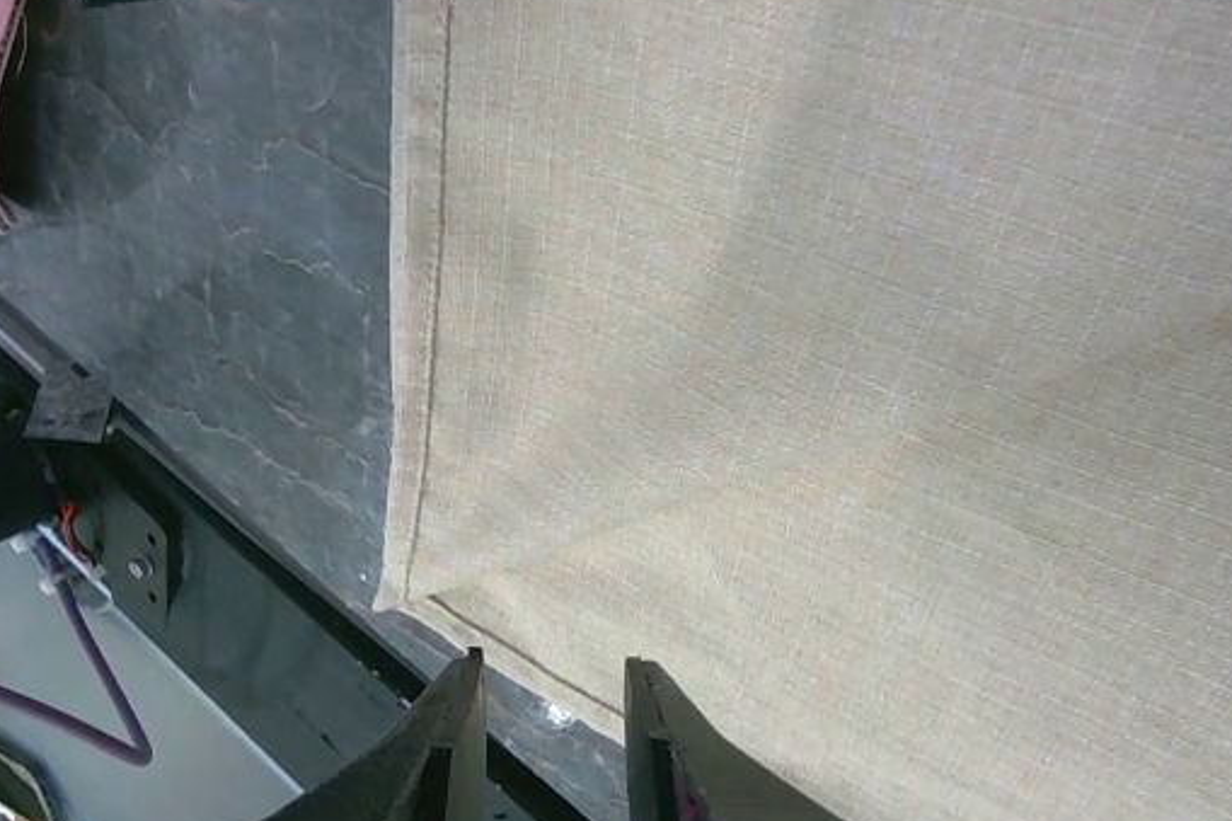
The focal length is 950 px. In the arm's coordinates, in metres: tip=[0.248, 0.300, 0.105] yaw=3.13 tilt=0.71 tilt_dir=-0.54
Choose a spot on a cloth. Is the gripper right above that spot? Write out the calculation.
Cloth: at (870, 325)
Where the gripper would land: (799, 471)
Offset right in the image ≈ 0.011 m
Offset up in the image ≈ 0.035 m
Image right, in the arm's axes = (cos(yaw), sin(yaw)) = (cos(3.13), sin(3.13)) = (-1.000, 0.012)
Image up, in the arm's axes = (-sin(yaw), cos(yaw)) = (-0.012, -1.000)
Move = offset right × image right + offset up × image up = 0.011 × (-1.000, 0.012) + 0.035 × (-0.012, -1.000) = (-0.011, -0.035) m
Target = tip + move = (0.248, 0.300) + (-0.011, -0.035) = (0.237, 0.265) m
Distance to move = √((-0.011)² + (-0.035)²) = 0.037 m
Lined up (within 0.02 m)? 0.037 ≥ 0.02, so no
